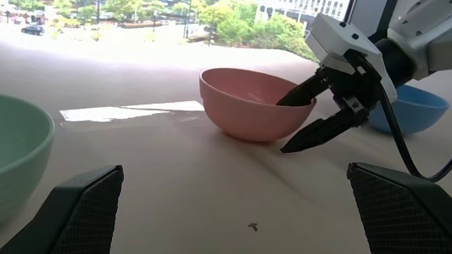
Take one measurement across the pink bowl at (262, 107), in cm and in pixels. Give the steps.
Physical size ~ 10.5 cm
Opposite edges: (201, 97), (308, 115)
Size in the image = sqrt((308 - 201)**2 + (115 - 97)**2) = 109 px
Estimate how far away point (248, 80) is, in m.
0.402
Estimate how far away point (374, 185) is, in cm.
8.9
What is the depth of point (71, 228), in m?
0.066
